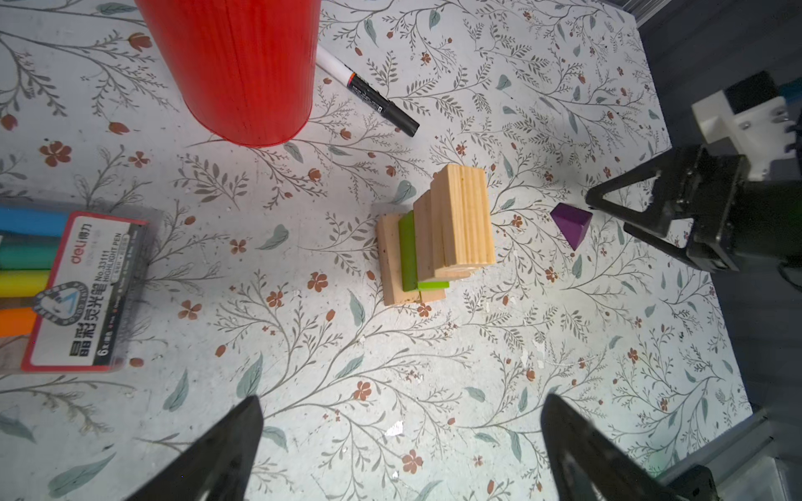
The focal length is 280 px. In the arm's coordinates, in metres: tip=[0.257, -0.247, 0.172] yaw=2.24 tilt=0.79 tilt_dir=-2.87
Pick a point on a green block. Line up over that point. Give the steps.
Green block: at (408, 251)
Where the gripper would land: (330, 362)
Error right in the image ~ 0.053 m
Error up in the image ~ 0.083 m
Image right, in the arm's axes = (cos(yaw), sin(yaw)) = (cos(2.24), sin(2.24)) = (-0.620, 0.784)
Image up, in the arm's axes = (-sin(yaw), cos(yaw)) = (-0.784, -0.620)
Move = error right * image right + error up * image up = 0.053 * (-0.620, 0.784) + 0.083 * (-0.784, -0.620) = (-0.098, -0.010) m
New position = tip + move = (0.257, -0.247) + (-0.098, -0.010) = (0.159, -0.257) m
Distance to move = sqrt((-0.098)**2 + (-0.010)**2) = 0.099 m
Lined up before the move (within 0.02 m)? 0.099 >= 0.02, so no
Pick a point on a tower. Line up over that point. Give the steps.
Tower: at (437, 234)
Where the gripper would land: (330, 362)
Error right in the image ~ 0.052 m
Error up in the image ~ 0.082 m
Image right, in the arm's axes = (cos(yaw), sin(yaw)) = (cos(2.24), sin(2.24)) = (-0.620, 0.784)
Image up, in the arm's axes = (-sin(yaw), cos(yaw)) = (-0.784, -0.620)
Move = error right * image right + error up * image up = 0.052 * (-0.620, 0.784) + 0.082 * (-0.784, -0.620) = (-0.097, -0.010) m
New position = tip + move = (0.257, -0.247) + (-0.097, -0.010) = (0.160, -0.257) m
Distance to move = sqrt((-0.097)**2 + (-0.010)**2) = 0.098 m
Lined up before the move (within 0.02 m)? 0.098 >= 0.02, so no
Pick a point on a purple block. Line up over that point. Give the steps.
Purple block: at (571, 224)
Where the gripper would land: (330, 362)
Error right in the image ~ 0.287 m
Error up in the image ~ 0.143 m
Image right, in the arm's axes = (cos(yaw), sin(yaw)) = (cos(2.24), sin(2.24)) = (-0.620, 0.784)
Image up, in the arm's axes = (-sin(yaw), cos(yaw)) = (-0.784, -0.620)
Move = error right * image right + error up * image up = 0.287 * (-0.620, 0.784) + 0.143 * (-0.784, -0.620) = (-0.290, 0.136) m
New position = tip + move = (0.257, -0.247) + (-0.290, 0.136) = (-0.033, -0.111) m
Distance to move = sqrt((-0.290)**2 + 0.136**2) = 0.320 m
Lined up before the move (within 0.02 m)? 0.320 >= 0.02, so no
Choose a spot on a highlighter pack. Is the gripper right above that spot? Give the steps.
Highlighter pack: at (74, 287)
Where the gripper would land: (330, 362)
Error right in the image ~ -0.162 m
Error up in the image ~ 0.050 m
Image right, in the arm's axes = (cos(yaw), sin(yaw)) = (cos(2.24), sin(2.24)) = (-0.620, 0.784)
Image up, in the arm's axes = (-sin(yaw), cos(yaw)) = (-0.784, -0.620)
Move = error right * image right + error up * image up = -0.162 * (-0.620, 0.784) + 0.050 * (-0.784, -0.620) = (0.061, -0.158) m
New position = tip + move = (0.257, -0.247) + (0.061, -0.158) = (0.318, -0.405) m
Distance to move = sqrt(0.061**2 + (-0.158)**2) = 0.169 m
Lined up (within 0.02 m)? 0.169 >= 0.02, so no
